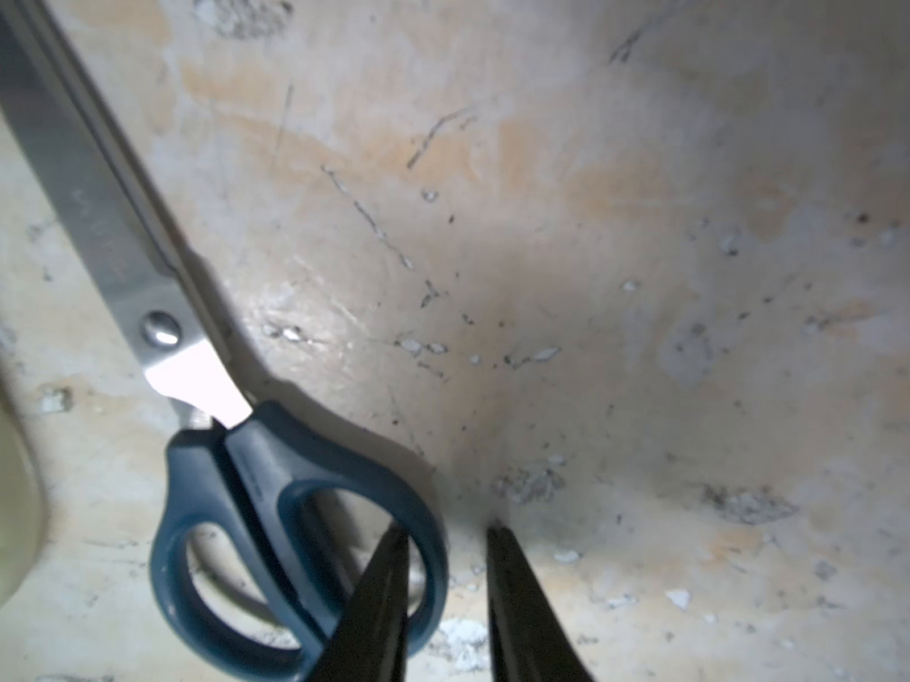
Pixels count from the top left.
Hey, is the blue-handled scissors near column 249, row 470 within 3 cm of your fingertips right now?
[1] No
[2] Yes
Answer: 1
